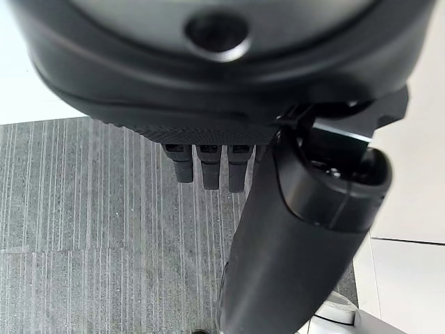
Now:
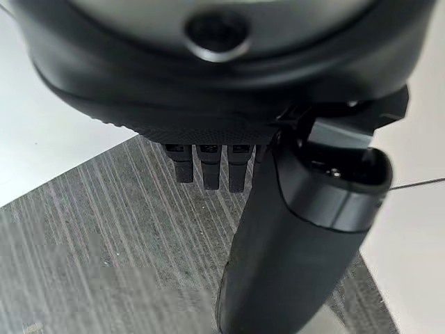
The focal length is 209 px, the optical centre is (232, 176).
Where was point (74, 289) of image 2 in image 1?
[74, 227]
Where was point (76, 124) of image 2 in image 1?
hidden
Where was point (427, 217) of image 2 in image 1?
out of view
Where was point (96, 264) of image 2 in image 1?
[107, 211]
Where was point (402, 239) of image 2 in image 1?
[415, 290]
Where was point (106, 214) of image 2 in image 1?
[134, 169]
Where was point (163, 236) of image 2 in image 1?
[180, 210]
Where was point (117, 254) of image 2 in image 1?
[131, 209]
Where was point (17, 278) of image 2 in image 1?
[19, 195]
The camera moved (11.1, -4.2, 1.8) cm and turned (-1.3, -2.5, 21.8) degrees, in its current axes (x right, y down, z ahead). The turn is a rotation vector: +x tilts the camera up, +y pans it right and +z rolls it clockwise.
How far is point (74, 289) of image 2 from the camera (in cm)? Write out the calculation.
In image 1: (74, 227)
Lens distortion: small
Without the rotation = (74, 227) rotated by (1.3, 2.5, -21.8) degrees = (117, 272)
Shift in x = 117 - 74 = 43 px
Pixels from centre = 117 - 232 = -115 px
Depth = (focal length · move right - pixels from centre · move ahead) / shift = (209 · 11.1 - (-115) · 1.8) / 43 = (2319.9 - (-207)) / 43 = 2526.9 / 43 = 58.8 cm
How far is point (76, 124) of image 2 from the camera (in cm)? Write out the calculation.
In image 1: hidden, so can't triangulate
Estimated depth ≈ 48.1 cm
